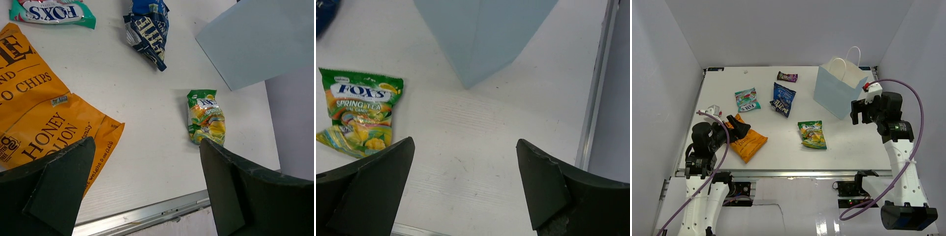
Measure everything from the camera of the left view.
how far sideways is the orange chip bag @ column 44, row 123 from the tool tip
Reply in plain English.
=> For the orange chip bag @ column 44, row 123: 5.8 inches to the left.
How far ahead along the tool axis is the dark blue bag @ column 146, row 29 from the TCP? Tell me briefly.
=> 12.6 inches ahead.
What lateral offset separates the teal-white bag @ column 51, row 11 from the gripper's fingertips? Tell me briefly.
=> Something like 6.6 inches to the left.
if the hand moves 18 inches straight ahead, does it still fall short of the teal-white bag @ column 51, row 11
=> no
